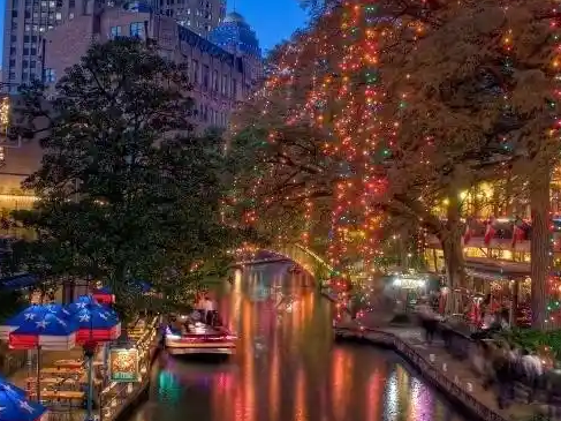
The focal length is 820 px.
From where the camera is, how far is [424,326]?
3949cm

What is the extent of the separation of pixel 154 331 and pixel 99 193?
11487 millimetres

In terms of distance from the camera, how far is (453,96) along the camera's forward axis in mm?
22283

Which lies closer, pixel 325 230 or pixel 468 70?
pixel 468 70

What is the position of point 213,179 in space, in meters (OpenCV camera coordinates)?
(-2.34, -1.09, 28.84)

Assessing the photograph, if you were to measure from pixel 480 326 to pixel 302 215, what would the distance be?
964cm

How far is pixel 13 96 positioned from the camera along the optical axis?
4165cm

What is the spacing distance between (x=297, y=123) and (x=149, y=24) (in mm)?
45482

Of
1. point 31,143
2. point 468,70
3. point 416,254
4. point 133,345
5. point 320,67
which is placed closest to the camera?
point 468,70

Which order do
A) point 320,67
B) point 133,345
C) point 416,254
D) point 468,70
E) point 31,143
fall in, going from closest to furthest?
point 468,70, point 133,345, point 320,67, point 31,143, point 416,254

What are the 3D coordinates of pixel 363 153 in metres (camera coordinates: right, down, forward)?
(2.71, -1.84, 26.78)

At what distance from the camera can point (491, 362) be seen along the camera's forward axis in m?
26.5

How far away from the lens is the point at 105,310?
22.3m

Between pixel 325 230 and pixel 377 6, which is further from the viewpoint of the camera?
pixel 325 230

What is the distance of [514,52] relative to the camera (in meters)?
19.4

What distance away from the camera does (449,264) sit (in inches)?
1478

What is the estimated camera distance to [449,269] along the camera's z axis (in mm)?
37795

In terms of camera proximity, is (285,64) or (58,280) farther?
(285,64)

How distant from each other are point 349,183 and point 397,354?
12.7 meters

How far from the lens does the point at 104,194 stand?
2763 cm

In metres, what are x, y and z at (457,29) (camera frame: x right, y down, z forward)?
(3.52, -3.58, 16.26)

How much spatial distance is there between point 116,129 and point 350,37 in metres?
9.26

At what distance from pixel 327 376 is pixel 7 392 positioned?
21332 mm
